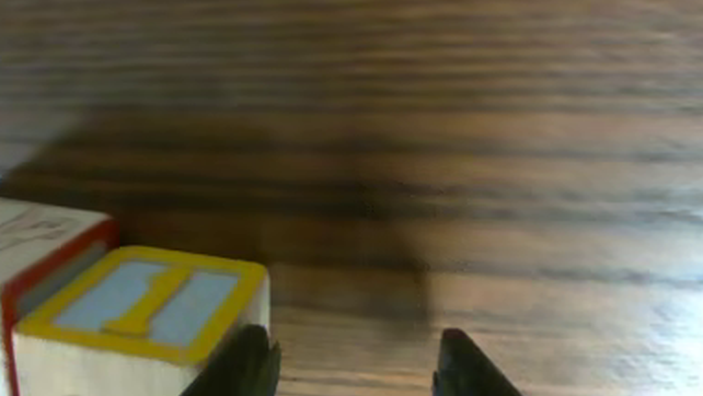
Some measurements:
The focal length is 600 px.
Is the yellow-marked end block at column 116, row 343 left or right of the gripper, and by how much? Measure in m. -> 0.033 left
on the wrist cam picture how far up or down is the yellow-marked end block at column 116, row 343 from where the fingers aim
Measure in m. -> 0.010 up
